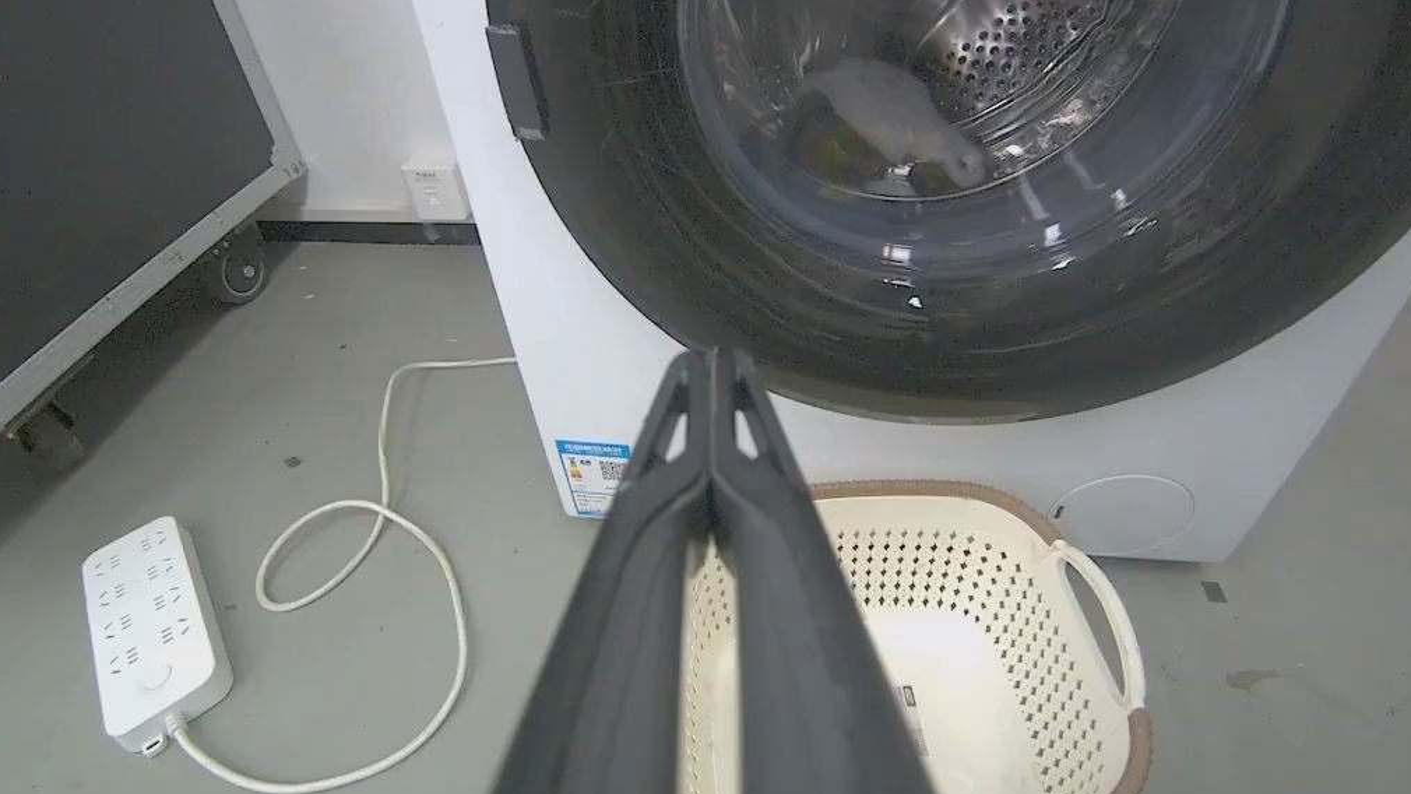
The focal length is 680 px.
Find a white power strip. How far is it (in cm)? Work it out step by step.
Position in the image: (150, 614)
Opposite edges: (94, 654), (215, 619)
Apparent size = √((215 - 94)² + (654 - 619)²) = 126 px
Physical size ≈ 11.1 cm
Depth = focal length × physical size / apparent size = 680 × 11.1 / 126 = 59.9 cm
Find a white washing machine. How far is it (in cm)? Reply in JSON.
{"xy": [995, 125], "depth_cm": 41.2}
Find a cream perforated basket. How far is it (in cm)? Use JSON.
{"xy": [1026, 723], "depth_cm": 50.8}
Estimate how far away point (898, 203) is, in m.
0.446
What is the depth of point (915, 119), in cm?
42.0
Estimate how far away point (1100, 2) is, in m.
0.362
